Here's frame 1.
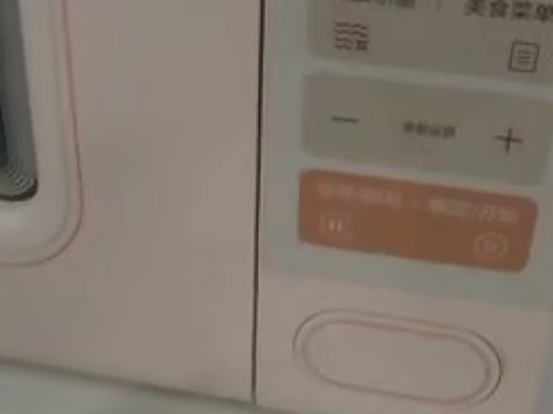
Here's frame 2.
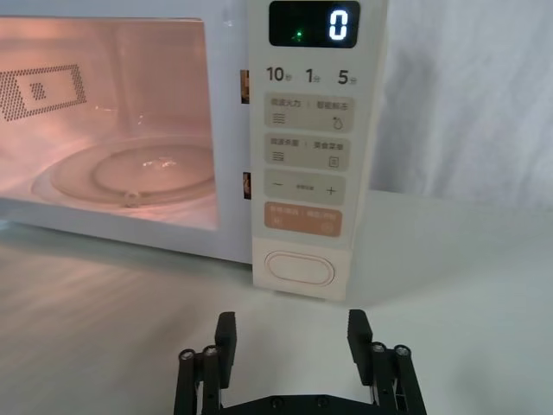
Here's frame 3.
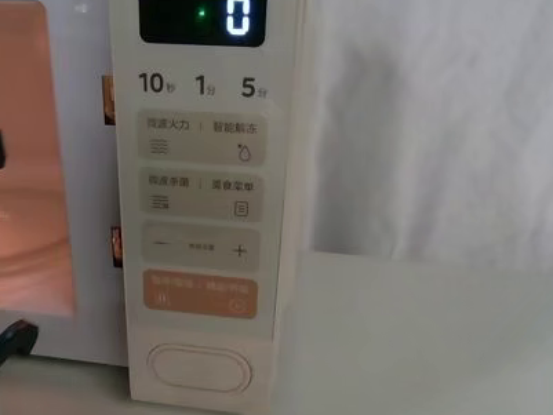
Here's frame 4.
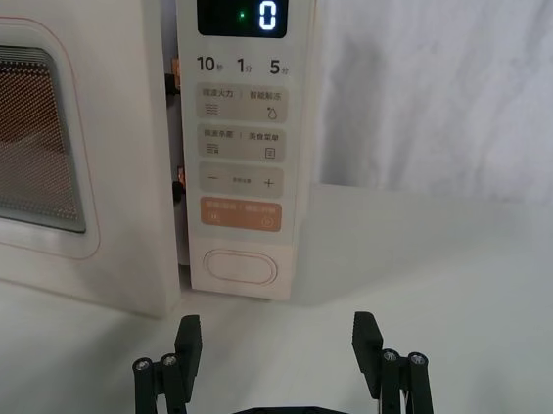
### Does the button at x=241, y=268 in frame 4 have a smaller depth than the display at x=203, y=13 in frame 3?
no

